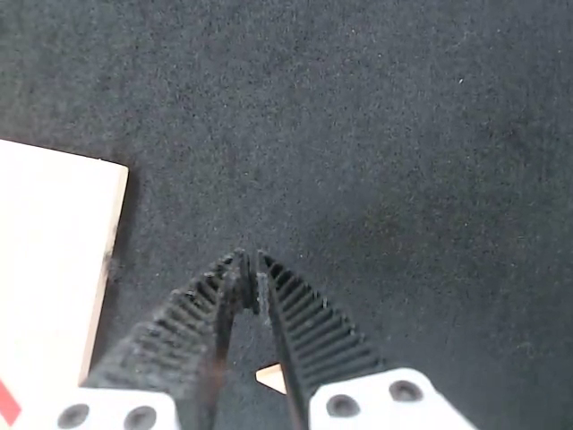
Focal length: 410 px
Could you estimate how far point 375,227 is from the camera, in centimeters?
16.2
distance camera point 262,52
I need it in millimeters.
162
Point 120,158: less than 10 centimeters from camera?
no
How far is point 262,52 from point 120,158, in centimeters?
6.9
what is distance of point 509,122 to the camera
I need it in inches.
6.5
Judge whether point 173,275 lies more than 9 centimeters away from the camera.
yes
